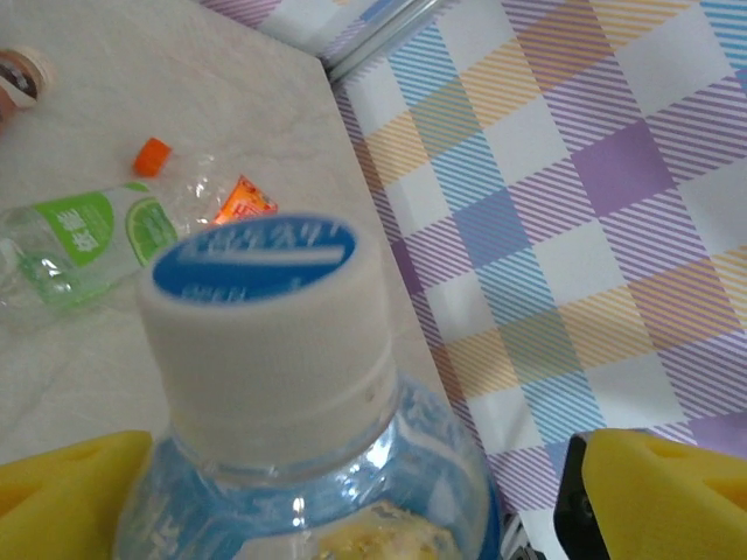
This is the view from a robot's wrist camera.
### If columns are counted from the image's left edge, is the green bottle at pixel (x=76, y=233)'s column number minus the crushed orange bottle at pixel (x=234, y=198)'s negative or positive?
Negative.

### If a person has spotted the crushed orange bottle at pixel (x=234, y=198), is looking rightward in the picture the right advice for finding the green bottle at pixel (x=76, y=233)?
No.

